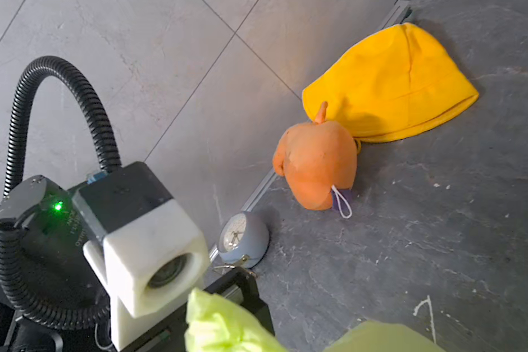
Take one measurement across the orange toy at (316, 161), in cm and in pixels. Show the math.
True span ≈ 10.3 cm
Edge pixels: (288, 184), (351, 136)
Apparent span = √((351 - 288)² + (184 - 136)²) = 79 px
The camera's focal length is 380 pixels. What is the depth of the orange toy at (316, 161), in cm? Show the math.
Distance from the camera = focal length × true span / apparent span = 380 × 10.3 / 79 = 49.5 cm
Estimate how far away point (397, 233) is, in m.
0.461
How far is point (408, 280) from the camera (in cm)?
42.7
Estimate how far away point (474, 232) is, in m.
0.398
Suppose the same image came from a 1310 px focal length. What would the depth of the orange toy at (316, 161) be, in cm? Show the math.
Distance from the camera = focal length × true span / apparent span = 1310 × 10.3 / 79 = 170.8 cm
